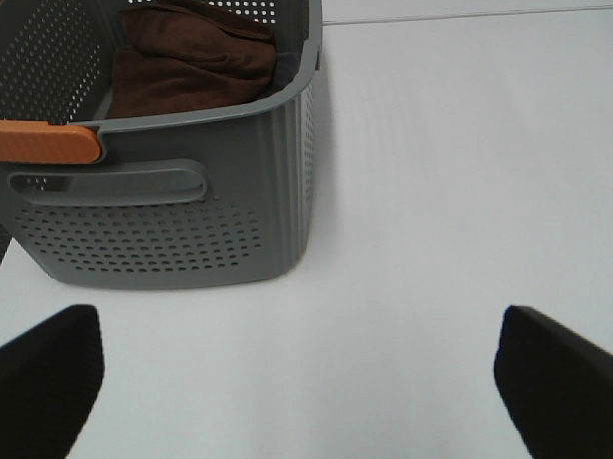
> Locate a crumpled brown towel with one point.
(193, 56)
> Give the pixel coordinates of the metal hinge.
Metal hinge not found.
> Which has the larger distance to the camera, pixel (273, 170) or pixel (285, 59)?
Pixel (285, 59).
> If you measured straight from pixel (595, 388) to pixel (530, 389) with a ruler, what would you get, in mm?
22 mm.
